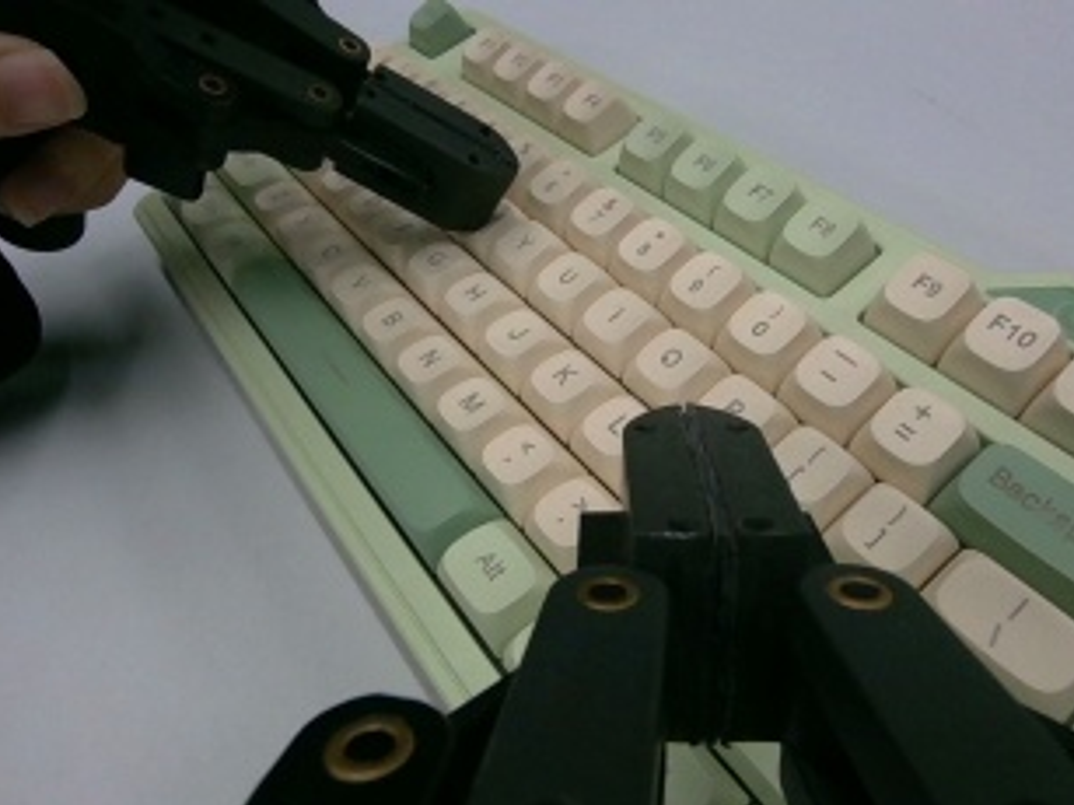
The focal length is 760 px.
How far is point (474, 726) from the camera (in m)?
0.061
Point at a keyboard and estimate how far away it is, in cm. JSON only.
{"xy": [1037, 453], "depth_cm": 13.7}
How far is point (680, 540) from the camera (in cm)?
7.1
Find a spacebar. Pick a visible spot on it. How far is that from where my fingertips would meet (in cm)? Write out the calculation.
Where the fingertips would meet: pixel (678, 463), depth ≈ 11.2 cm
Spacebar: pixel (435, 502), depth ≈ 15.4 cm
Forward = object depth − fingertip depth = 15.4 − 11.2 = 4.2 cm
Right of the fingertips ≈ -4.6 cm
Down from the fingertips ≈ 1.0 cm
Straight-line distance = √(forward² + right² + down²) = √(4.2² + (-4.6)² + 1.0²) = 6.3 cm
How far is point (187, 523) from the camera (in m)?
0.196
